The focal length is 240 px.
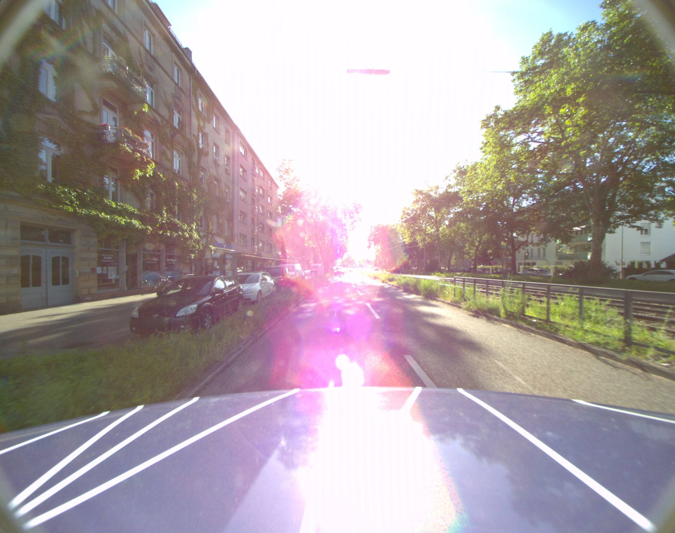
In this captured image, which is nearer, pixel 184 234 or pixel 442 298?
pixel 442 298

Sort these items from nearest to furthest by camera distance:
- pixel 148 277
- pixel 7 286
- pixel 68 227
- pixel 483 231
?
pixel 7 286 → pixel 68 227 → pixel 148 277 → pixel 483 231

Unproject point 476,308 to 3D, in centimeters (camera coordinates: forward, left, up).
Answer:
(758, -441, -126)

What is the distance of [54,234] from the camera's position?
440 inches

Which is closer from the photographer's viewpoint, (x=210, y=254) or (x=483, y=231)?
(x=210, y=254)

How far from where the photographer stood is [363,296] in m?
14.7

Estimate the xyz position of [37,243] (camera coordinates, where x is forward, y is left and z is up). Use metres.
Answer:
(11.35, 14.43, 1.20)

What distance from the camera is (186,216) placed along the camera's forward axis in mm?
18545

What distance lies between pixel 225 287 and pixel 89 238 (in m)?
8.95

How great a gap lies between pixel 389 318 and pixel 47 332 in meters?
10.3

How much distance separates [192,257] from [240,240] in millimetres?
10156

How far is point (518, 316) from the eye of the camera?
18.9 ft

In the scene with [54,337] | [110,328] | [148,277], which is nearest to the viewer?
[54,337]

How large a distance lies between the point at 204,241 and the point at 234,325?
18.8 meters

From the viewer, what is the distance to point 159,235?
50.9 ft

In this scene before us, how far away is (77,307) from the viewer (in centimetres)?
1056

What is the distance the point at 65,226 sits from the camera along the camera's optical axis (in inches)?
407

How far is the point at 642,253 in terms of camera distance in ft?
120

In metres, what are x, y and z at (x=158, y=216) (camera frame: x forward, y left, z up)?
(15.48, 11.75, 3.41)

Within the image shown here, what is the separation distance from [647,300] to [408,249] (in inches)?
2376

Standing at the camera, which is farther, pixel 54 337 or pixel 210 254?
pixel 210 254

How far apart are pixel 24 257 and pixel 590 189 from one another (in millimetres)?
38336

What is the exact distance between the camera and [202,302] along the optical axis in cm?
659
